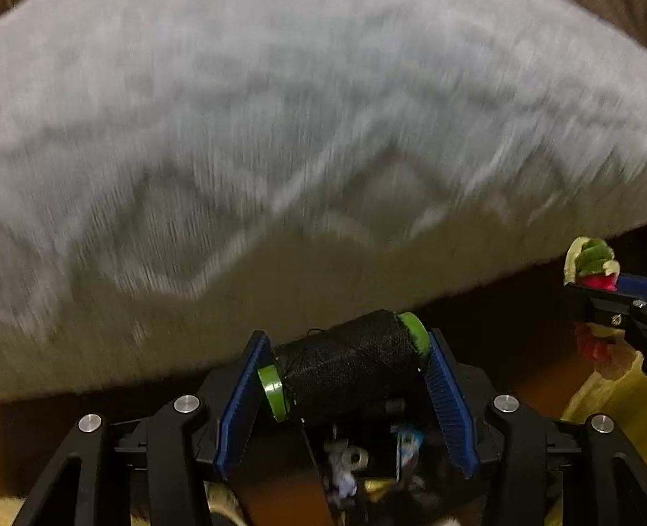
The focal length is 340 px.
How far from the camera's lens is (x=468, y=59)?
0.479 ft

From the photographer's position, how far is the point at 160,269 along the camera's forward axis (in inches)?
5.07

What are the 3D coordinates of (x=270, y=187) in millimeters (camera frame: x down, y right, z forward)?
(-28, -20, 127)

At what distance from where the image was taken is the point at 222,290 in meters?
0.146

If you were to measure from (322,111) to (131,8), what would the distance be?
20.5 cm

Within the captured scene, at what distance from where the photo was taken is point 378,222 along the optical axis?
0.150 meters

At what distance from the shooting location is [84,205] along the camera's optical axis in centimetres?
10.6

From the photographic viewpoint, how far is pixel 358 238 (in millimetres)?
152

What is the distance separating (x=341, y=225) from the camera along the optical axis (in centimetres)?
14.5

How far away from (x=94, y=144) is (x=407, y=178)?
13.0cm

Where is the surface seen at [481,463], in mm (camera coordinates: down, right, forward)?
(42, 31, 56)

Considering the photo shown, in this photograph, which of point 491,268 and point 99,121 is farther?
point 491,268

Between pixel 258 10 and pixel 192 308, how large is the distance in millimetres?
167

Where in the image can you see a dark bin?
[348,495]

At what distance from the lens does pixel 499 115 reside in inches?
5.71

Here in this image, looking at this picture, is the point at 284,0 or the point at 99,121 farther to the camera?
the point at 284,0

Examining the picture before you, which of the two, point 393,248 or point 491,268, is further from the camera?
point 491,268

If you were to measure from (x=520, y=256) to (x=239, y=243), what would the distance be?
186 mm

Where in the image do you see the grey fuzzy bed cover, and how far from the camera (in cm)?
(292, 114), 12.4 cm
